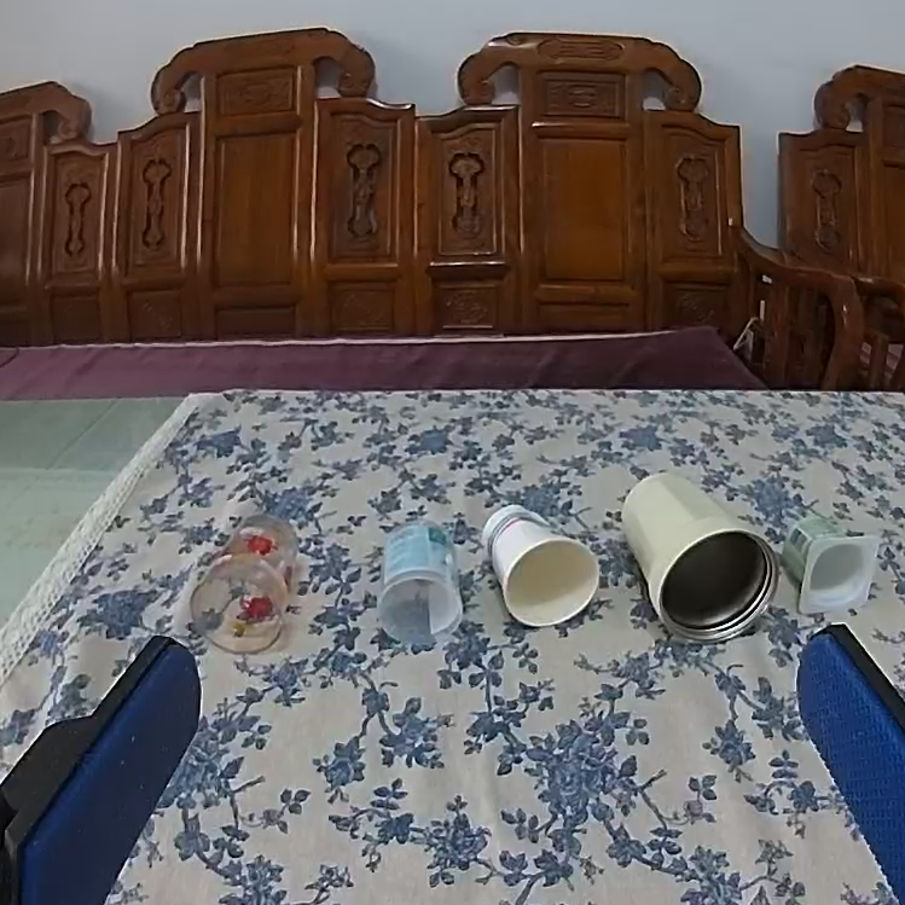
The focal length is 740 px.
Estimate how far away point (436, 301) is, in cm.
153.7
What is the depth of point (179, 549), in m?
0.595
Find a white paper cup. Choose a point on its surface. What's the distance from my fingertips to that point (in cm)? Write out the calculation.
Where the fingertips would meet: at (501, 622), depth ≈ 13.1 cm
White paper cup: at (546, 575), depth ≈ 51.4 cm
Ahead = object depth - fingertip depth = 51.4 - 13.1 = 38.3 cm
Right of the fingertips ≈ 3.1 cm
Down from the fingertips ≈ 6.8 cm
Straight-line distance = √(ahead² + right² + down²) = √(38.3² + 3.1² + 6.8²) = 39.0 cm
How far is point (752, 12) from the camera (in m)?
1.422
